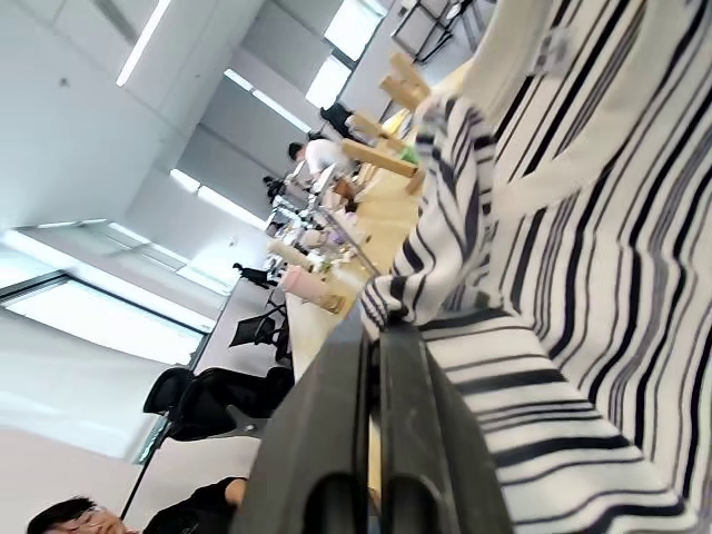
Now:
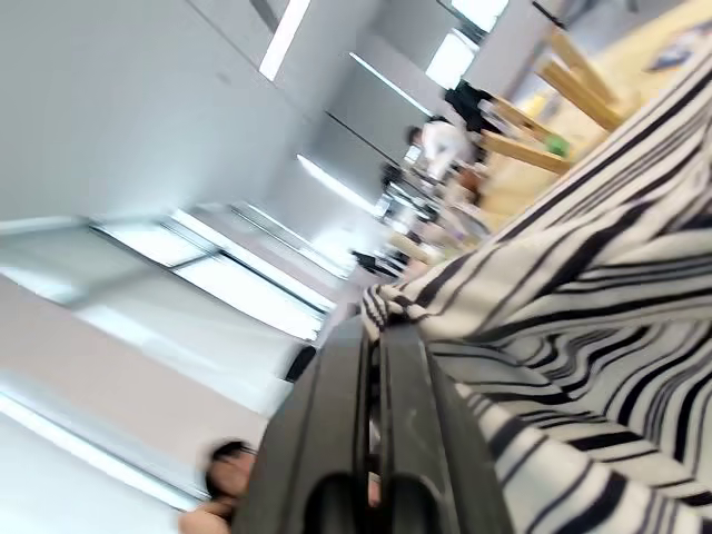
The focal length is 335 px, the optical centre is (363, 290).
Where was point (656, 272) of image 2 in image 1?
moved
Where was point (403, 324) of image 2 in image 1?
on the gripper
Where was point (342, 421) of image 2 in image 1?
on the gripper
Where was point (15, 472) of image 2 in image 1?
out of view
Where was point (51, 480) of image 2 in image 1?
out of view
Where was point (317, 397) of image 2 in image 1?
on the gripper
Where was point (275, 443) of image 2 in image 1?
on the gripper
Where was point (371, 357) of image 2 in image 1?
on the gripper
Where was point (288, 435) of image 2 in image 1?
on the gripper
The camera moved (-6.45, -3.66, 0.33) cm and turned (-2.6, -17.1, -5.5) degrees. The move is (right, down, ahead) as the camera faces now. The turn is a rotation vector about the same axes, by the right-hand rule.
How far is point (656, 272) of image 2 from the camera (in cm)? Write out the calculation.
Same point in image 1: it moved, so can't triangulate
Depth by eye ≈ 11.2 cm
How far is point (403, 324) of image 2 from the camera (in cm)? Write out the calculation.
Same point in image 1: it moves with the camera, so can't triangulate
Depth by eye ≈ 8.9 cm
